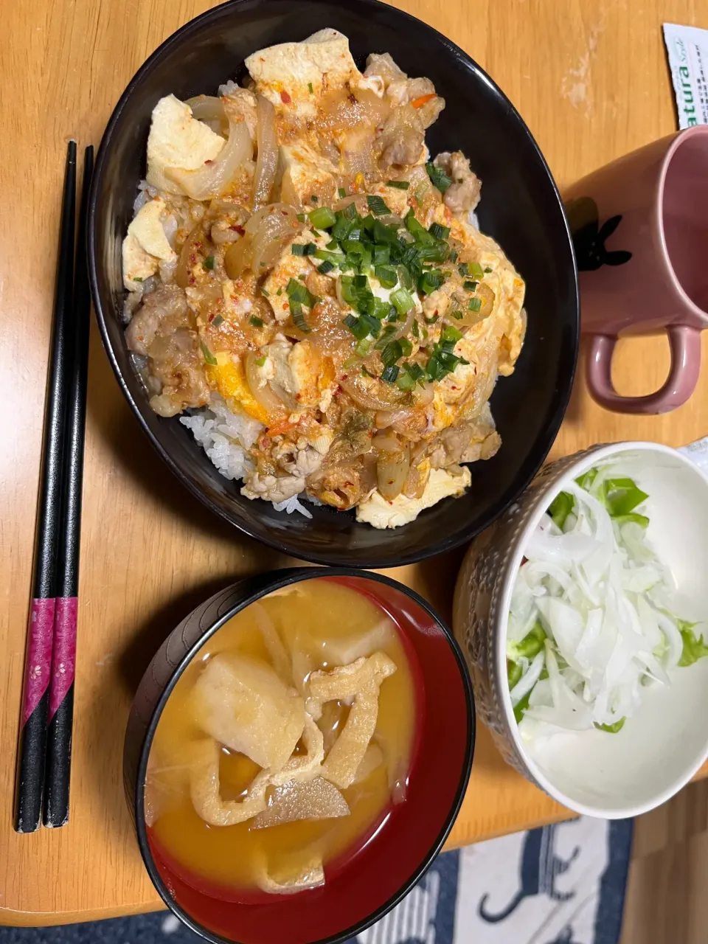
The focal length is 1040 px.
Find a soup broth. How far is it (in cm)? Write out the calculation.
Pixel: (253, 731)
Endpoints: (202, 882), (366, 599)
Span in pixels = sqrt((366 - 202)^2 + (882 - 599)^2) = 327 px
True span: about 10.4 cm
Distance from the camera = focal length * true span / span in pixels = 1040 * 10.4 / 327 = 33.1 cm
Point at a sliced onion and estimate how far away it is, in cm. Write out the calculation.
Pixel: (265, 152)
Endpoints: (262, 205), (266, 98)
Span in pixels = sqrt((266 - 262)^2 + (205 - 98)^2) = 107 px
True span: about 3.3 cm
Distance from the camera = focal length * true span / span in pixels = 1040 * 3.3 / 107 = 32.1 cm
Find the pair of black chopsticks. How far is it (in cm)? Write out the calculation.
Pixel: (57, 532)
Endpoints: (33, 830), (76, 145)
Span in pixels = sqrt((76 - 33)^2 + (830 - 145)^2) = 686 px
True span: about 20.8 cm
Distance from the camera = focal length * true span / span in pixels = 1040 * 20.8 / 686 = 31.5 cm
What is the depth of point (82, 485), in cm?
32.4
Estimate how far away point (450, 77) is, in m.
0.330
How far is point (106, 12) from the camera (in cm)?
32.9
